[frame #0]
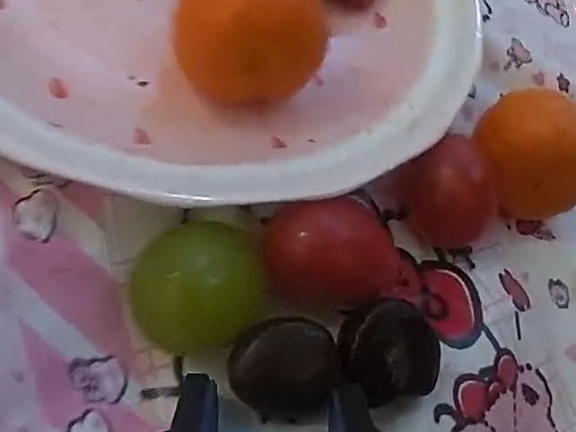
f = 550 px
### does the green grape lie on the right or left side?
left

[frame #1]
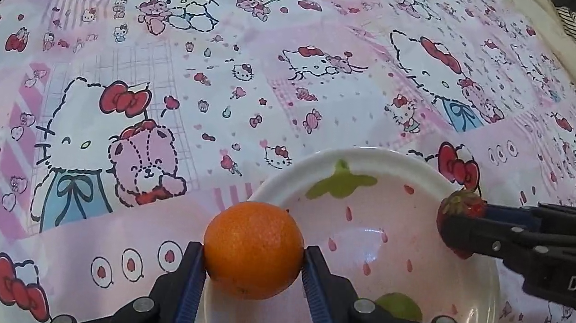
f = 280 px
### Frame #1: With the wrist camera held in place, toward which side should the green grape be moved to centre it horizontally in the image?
left

